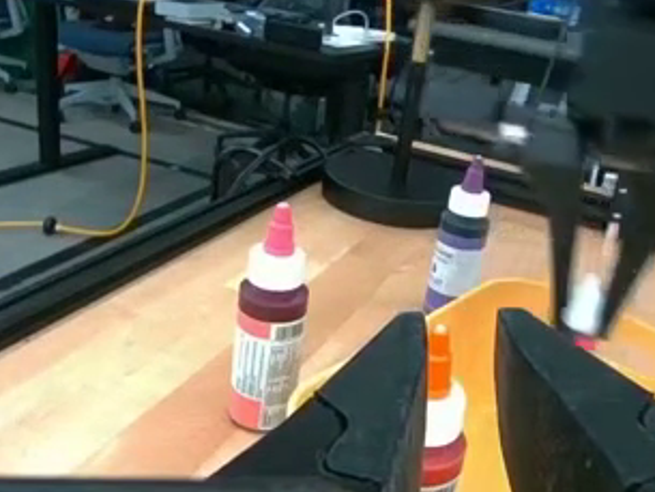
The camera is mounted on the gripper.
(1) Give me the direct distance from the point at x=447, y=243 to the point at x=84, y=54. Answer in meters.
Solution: around 3.484 m
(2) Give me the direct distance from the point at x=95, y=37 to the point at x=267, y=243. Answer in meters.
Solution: around 3.278 m
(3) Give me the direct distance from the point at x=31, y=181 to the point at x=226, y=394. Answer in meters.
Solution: around 2.908 m
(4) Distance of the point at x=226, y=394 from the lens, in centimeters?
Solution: around 39.9 cm
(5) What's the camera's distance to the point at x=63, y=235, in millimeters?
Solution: around 2630 mm
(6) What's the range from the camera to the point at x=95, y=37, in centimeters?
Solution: around 330.0 cm
